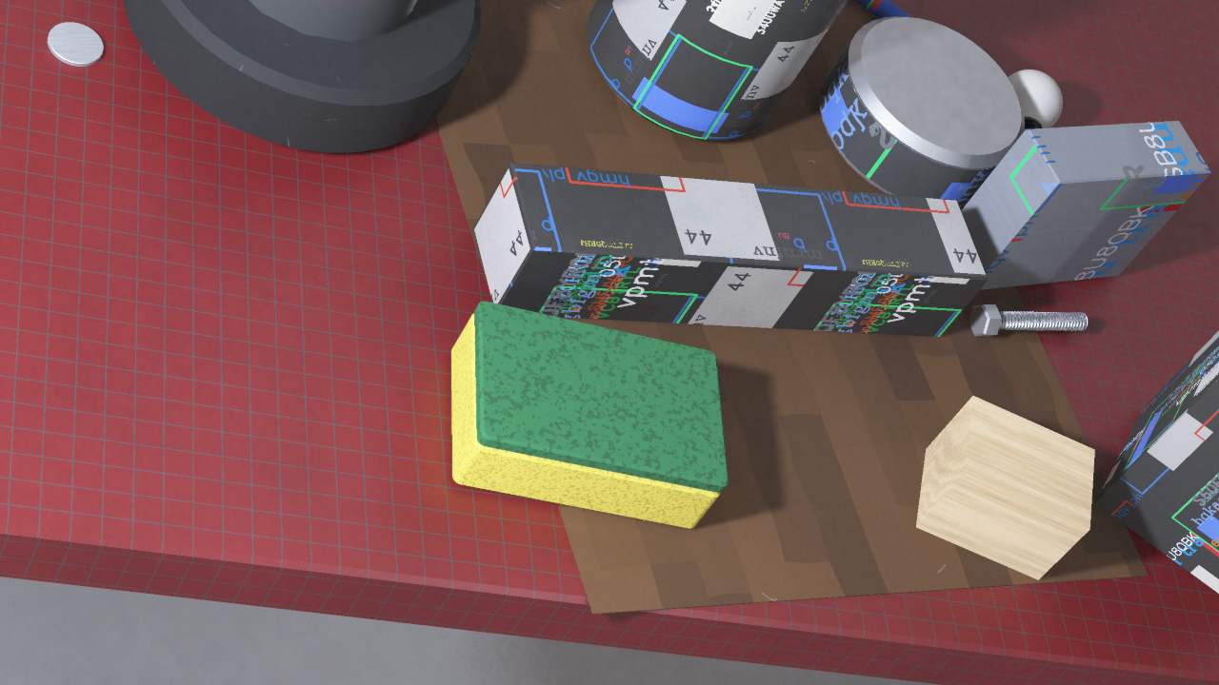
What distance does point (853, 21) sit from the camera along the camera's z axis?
3.480ft

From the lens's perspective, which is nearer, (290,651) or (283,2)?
(283,2)

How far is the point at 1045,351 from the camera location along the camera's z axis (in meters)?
0.979

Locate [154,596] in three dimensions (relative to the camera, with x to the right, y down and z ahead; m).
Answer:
(-0.325, 0.182, 1.685)

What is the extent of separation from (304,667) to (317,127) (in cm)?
89.7

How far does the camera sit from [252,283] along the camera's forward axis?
32.84 inches

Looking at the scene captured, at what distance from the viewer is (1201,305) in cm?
103.9

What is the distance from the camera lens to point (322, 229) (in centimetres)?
86.2

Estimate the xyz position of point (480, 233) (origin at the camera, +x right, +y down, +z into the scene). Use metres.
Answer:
(-0.048, -0.041, 0.885)

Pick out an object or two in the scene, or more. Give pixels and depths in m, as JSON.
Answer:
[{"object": "can", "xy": [920, 109], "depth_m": 0.984}, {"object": "box", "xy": [1080, 200], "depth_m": 0.950}]

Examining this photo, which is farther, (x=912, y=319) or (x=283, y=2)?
(x=912, y=319)

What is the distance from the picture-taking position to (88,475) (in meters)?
0.760

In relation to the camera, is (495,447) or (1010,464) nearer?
(495,447)

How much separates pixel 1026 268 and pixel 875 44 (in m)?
0.114

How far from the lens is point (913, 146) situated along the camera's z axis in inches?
38.33

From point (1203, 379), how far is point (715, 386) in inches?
7.75

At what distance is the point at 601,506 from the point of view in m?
0.829

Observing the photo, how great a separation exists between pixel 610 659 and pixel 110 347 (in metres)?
1.060
